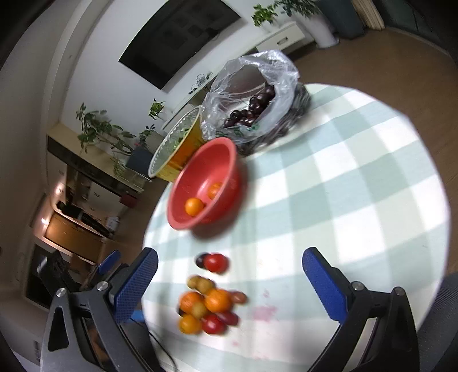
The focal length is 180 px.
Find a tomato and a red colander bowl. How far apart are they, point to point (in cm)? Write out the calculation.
Tomato: at (215, 262), depth: about 23.7 cm
Red colander bowl: at (213, 163), depth: about 38.3 cm
Gap in the image plane: about 17.0 cm
Depth gap = 38.3 - 23.7 = 14.6 cm
Distance = sqrt(gap in the image plane^2 + depth gap^2) = sqrt(17.0^2 + 14.6^2) = 22.4 cm
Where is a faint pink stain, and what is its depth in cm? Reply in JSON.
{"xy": [263, 313], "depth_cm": 17.8}
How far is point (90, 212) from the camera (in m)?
3.544
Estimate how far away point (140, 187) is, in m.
2.921
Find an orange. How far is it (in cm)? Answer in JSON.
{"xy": [218, 301], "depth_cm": 19.6}
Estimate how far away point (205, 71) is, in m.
1.688
